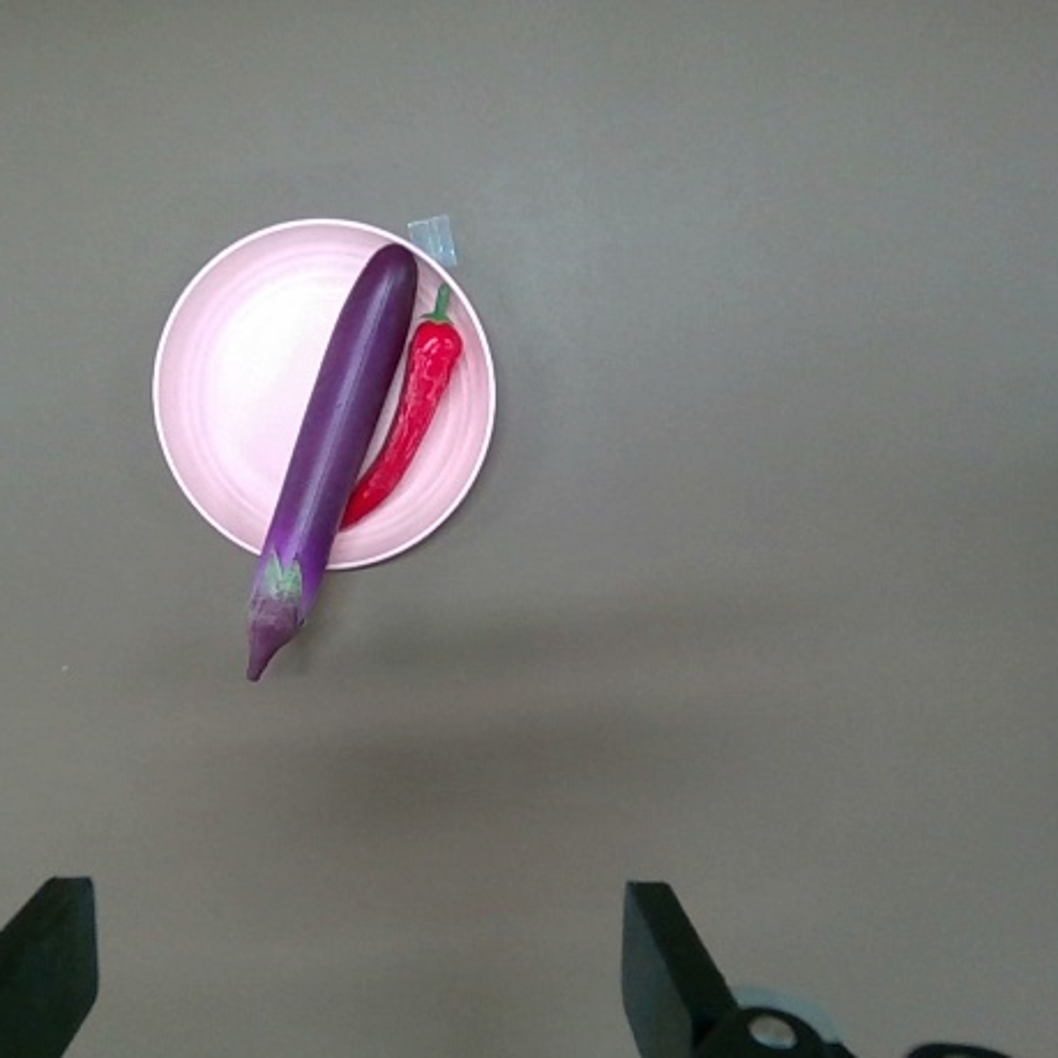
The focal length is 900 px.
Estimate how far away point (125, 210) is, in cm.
52.0
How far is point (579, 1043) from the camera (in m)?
0.581
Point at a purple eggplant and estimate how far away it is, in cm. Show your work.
Location: (333, 450)
Endpoints: (248, 677), (401, 247)
Size in pixels = sqrt((401 - 248)**2 + (677 - 247)**2) = 456 px
Actual size ~ 25.6 cm
Depth = focal length * actual size / size in pixels = 900 * 25.6 / 456 = 50.5 cm
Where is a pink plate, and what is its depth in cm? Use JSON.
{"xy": [229, 393], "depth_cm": 52.6}
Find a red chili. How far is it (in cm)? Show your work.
Location: (406, 425)
Endpoints: (372, 513), (448, 318)
Size in pixels = sqrt((448 - 372)**2 + (513 - 318)**2) = 209 px
Actual size ~ 11.9 cm
Depth = focal length * actual size / size in pixels = 900 * 11.9 / 209 = 51.2 cm
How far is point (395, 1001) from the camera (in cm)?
58.5
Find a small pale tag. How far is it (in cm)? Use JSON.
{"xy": [432, 238], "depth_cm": 51.2}
